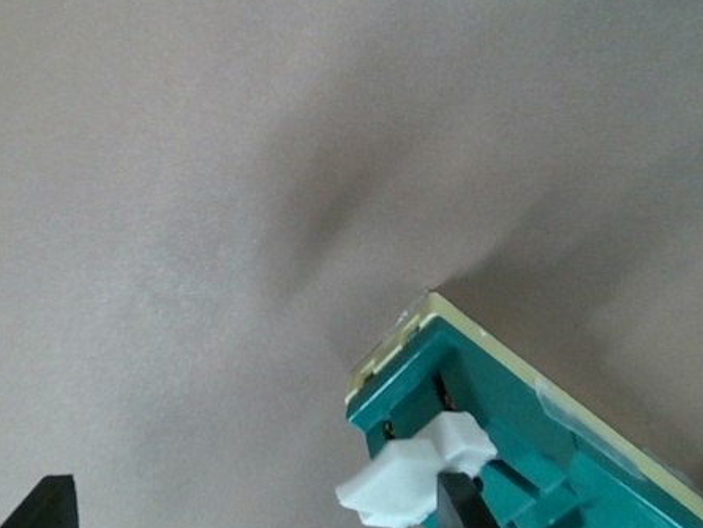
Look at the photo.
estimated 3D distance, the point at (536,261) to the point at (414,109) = 0.059 meters
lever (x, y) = (406,476)
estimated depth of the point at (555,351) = 0.200 meters
